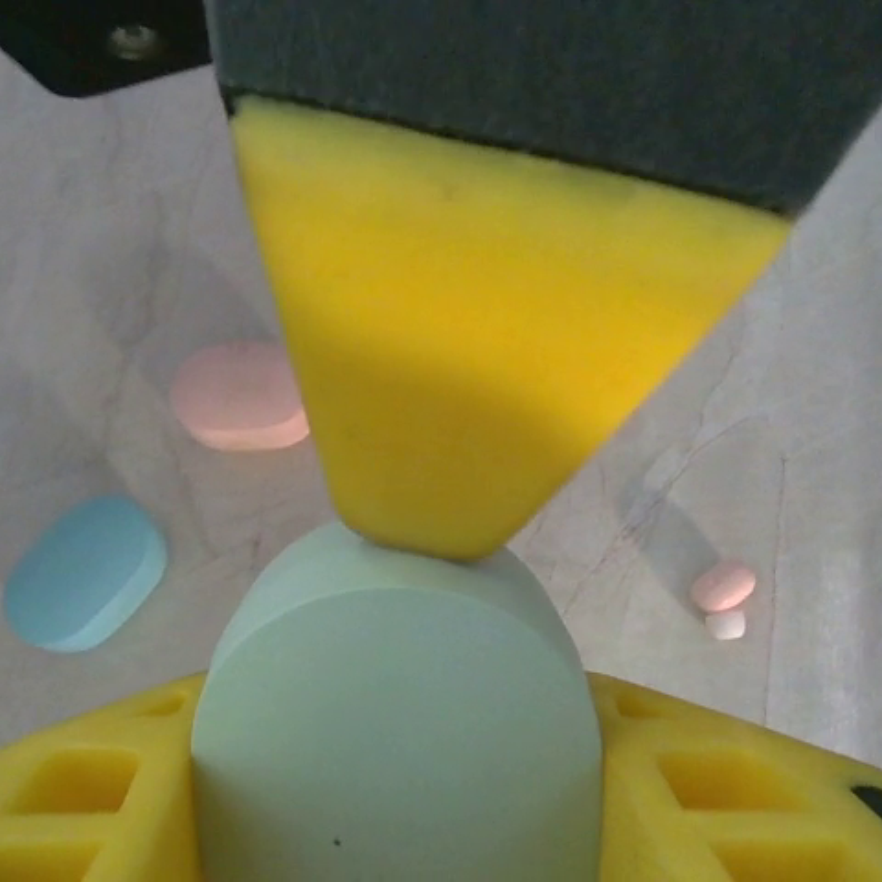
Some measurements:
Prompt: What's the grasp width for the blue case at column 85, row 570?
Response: 5.9 cm

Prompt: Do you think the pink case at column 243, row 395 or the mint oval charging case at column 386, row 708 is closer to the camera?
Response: the mint oval charging case

